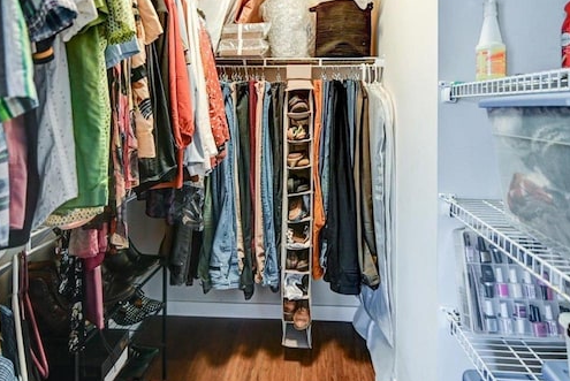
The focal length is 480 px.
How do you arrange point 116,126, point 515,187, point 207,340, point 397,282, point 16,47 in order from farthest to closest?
point 207,340, point 397,282, point 116,126, point 515,187, point 16,47

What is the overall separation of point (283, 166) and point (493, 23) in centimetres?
139

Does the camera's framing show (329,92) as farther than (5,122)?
Yes

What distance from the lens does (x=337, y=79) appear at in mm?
2508

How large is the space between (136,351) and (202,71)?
4.04ft

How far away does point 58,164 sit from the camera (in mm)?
880

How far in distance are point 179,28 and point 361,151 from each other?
1122 mm

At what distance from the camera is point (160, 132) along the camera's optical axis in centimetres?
147

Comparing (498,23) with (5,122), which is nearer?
(5,122)

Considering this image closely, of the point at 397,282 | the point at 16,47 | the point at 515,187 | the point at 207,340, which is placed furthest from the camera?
the point at 207,340

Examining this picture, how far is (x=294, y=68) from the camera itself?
2.39 metres

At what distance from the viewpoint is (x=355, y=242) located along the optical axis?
2.32 m

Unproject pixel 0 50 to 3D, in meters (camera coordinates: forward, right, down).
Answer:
(0.65, -0.38, -0.19)

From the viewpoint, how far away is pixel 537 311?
45.3 inches

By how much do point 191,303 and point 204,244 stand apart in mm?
730

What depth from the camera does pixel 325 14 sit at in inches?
98.3

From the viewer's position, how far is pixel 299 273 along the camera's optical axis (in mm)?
2434

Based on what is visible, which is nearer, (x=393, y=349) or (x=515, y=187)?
(x=515, y=187)

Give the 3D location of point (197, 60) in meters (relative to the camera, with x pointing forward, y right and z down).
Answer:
(1.73, -0.31, -0.47)

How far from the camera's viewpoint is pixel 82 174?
0.93 m

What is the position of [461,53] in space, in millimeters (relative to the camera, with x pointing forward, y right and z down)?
(1286, 472, -367)

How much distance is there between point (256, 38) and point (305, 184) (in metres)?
0.79

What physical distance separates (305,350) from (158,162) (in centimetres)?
151
